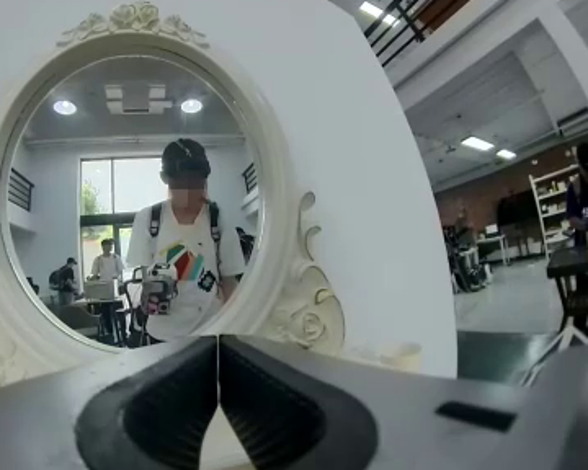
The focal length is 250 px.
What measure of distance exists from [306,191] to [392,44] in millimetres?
3649

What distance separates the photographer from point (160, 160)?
37.3 cm

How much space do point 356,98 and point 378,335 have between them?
641 mm

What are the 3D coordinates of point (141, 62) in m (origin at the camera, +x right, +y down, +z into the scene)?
(-0.293, -0.362, 0.365)

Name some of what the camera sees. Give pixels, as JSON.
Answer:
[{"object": "scroll-framed oval mirror", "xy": [131, 201]}]

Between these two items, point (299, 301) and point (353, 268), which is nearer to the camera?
point (299, 301)

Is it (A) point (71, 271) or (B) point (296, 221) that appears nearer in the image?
(A) point (71, 271)

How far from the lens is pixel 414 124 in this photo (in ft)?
11.244

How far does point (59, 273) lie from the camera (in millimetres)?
256

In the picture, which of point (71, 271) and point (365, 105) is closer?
point (71, 271)

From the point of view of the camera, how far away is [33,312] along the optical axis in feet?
0.690

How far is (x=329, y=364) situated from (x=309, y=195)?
402mm

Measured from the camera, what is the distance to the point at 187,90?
0.414 metres

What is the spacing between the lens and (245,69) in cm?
44.9

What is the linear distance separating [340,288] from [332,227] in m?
0.117

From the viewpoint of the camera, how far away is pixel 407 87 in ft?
8.601

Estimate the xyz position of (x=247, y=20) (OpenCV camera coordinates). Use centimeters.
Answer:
(-8.3, -56.4, 50.5)

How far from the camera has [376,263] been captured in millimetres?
573
